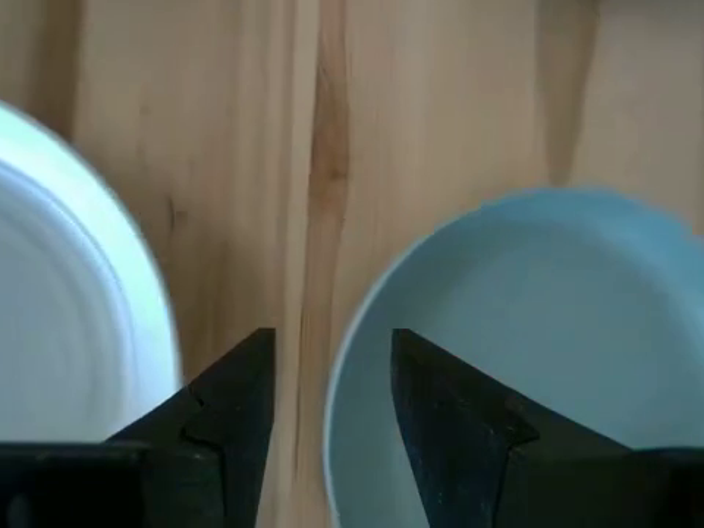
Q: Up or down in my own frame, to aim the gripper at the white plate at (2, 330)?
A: Down.
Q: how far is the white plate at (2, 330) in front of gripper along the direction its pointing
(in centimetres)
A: 5.1 centimetres.
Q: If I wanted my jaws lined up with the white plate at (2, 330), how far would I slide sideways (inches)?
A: Left 4.5 inches.
